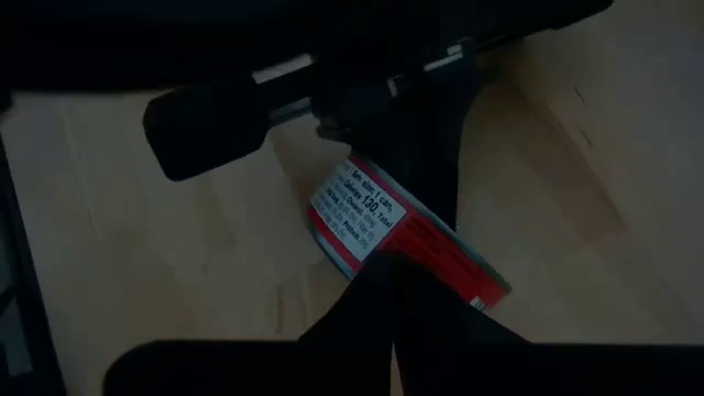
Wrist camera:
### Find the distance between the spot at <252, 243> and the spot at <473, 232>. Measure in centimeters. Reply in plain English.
~12.3 cm

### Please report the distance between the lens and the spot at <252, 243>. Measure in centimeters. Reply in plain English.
The spot at <252, 243> sits about 20.7 cm away.

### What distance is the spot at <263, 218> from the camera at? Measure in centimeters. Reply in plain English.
It's roughly 20.8 cm from the lens.

